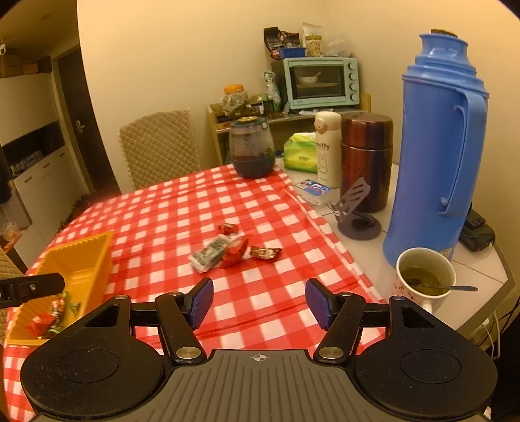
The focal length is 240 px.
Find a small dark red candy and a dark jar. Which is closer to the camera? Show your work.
Small dark red candy: at (266, 252), depth ≈ 41.3 cm
Dark jar: at (252, 148), depth ≈ 64.4 cm
Compare the depths: 41.3 < 64.4
Closer to the camera: small dark red candy
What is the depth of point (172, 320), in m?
0.073
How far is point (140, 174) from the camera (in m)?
1.269
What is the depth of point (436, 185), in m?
0.244
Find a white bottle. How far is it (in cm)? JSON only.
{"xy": [326, 146], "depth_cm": 53.6}
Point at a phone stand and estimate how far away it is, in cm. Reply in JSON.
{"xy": [359, 231], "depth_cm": 44.2}
